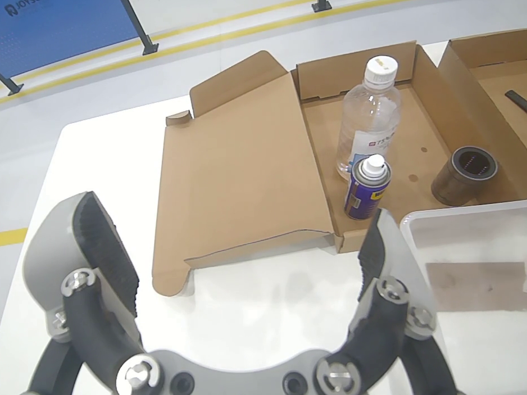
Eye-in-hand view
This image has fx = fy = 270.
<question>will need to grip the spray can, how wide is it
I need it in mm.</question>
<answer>39</answer>
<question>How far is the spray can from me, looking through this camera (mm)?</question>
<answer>305</answer>
